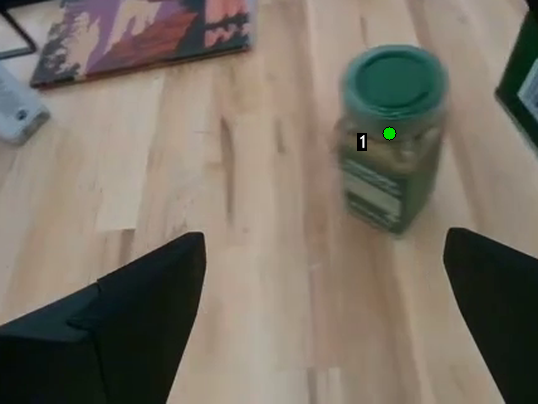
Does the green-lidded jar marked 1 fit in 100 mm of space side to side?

yes

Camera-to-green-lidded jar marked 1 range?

Maybe 179 mm.

